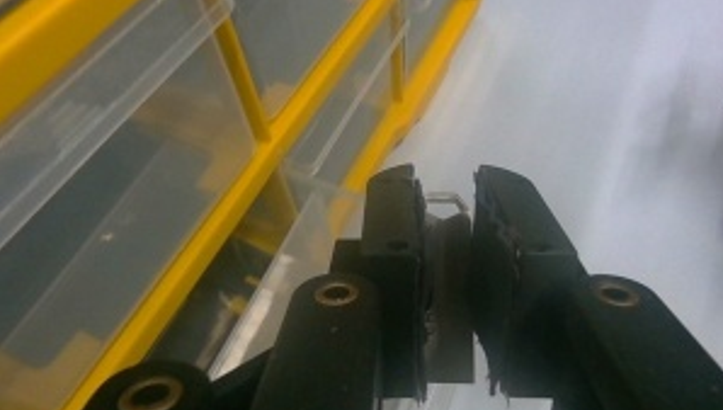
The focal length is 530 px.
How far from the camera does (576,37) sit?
399 mm

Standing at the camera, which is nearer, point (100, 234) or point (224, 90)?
point (100, 234)

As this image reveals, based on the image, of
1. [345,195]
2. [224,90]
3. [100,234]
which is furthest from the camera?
[345,195]

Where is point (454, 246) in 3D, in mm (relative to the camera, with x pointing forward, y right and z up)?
(94, 17, -7)

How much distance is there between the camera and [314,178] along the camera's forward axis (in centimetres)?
21.6

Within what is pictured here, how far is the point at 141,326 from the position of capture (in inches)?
6.82

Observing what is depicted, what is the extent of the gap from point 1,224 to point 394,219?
92 millimetres

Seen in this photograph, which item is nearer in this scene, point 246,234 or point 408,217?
point 408,217

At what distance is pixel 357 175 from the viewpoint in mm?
317

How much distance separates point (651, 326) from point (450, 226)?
4.0 centimetres

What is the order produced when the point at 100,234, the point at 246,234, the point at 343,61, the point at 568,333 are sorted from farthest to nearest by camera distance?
the point at 246,234
the point at 343,61
the point at 100,234
the point at 568,333

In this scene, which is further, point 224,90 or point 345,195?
point 345,195

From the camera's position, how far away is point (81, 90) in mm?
128

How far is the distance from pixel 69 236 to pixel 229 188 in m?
0.064

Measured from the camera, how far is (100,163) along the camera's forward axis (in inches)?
5.63

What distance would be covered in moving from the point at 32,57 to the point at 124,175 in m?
0.045

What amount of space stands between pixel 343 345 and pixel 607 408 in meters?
0.030

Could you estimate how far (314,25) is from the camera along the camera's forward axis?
0.216 meters

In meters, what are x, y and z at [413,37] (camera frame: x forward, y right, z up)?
(0.333, 0.034, 0.107)

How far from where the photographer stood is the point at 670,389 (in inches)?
2.04

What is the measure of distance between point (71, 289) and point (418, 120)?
10.25 inches

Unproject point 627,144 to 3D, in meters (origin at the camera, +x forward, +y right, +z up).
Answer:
(0.341, 0.179, 0.041)

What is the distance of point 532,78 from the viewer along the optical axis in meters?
0.378
